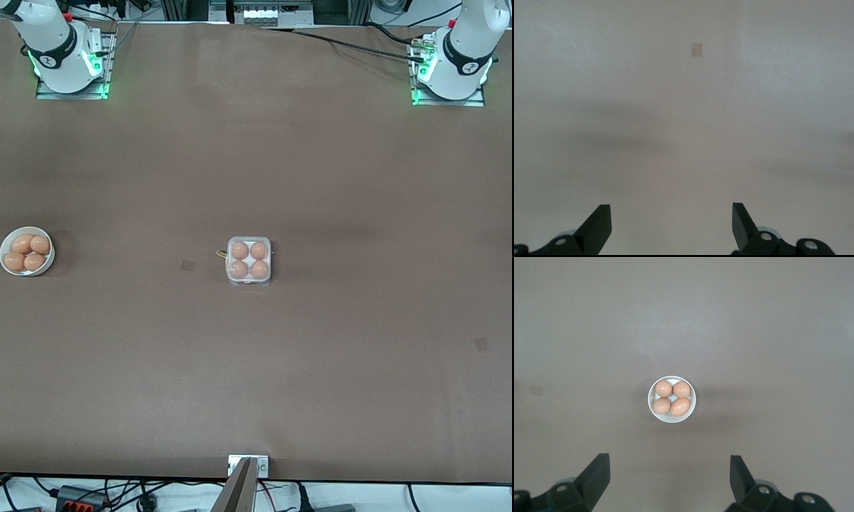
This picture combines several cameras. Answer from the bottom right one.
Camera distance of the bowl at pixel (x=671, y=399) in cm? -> Approx. 53.9 centimeters.
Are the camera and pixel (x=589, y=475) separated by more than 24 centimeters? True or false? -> False.
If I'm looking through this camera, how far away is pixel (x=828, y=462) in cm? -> Approx. 58.6 centimeters.
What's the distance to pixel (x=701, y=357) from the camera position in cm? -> Approx. 54.1 centimeters.
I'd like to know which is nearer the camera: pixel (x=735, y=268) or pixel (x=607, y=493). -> Pixel (x=735, y=268).
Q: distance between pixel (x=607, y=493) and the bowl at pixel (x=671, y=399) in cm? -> Approx. 34.4 centimeters.
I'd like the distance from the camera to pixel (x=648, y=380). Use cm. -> Approx. 54.9 centimeters.
